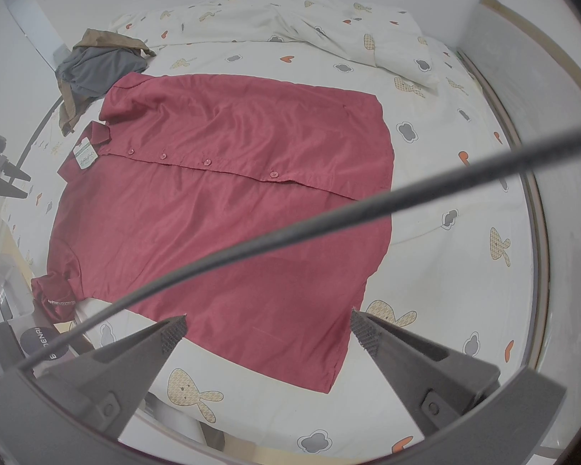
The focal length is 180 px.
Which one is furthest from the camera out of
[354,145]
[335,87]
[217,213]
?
[335,87]

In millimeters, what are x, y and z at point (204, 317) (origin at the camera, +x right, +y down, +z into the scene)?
(-101, 103, 196)

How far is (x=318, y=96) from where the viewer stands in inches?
11.50

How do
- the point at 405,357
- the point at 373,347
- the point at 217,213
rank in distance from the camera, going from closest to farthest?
1. the point at 405,357
2. the point at 373,347
3. the point at 217,213

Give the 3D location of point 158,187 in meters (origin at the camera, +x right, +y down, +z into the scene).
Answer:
(-0.209, -0.072, 0.245)

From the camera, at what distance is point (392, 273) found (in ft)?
0.732

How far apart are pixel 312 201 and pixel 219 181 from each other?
0.134 metres

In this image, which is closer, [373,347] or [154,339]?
[154,339]

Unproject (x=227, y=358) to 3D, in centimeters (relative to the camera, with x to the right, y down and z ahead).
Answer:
(-7.2, 15.3, 18.9)

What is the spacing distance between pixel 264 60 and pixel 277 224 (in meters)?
0.439

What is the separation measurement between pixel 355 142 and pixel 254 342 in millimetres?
314

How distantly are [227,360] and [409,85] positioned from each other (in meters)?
0.650

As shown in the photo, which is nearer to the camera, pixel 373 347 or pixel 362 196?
pixel 373 347

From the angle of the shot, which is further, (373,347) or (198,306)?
(198,306)

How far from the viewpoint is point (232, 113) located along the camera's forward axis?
28.6cm

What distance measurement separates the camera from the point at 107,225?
0.223 m

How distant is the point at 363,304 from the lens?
214 millimetres

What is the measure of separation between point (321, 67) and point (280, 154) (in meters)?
0.294

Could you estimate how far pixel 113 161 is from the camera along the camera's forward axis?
256 millimetres

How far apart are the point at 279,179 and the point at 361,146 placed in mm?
143

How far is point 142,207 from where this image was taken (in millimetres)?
234

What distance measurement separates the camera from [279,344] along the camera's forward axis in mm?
192

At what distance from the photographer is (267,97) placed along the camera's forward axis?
293 mm
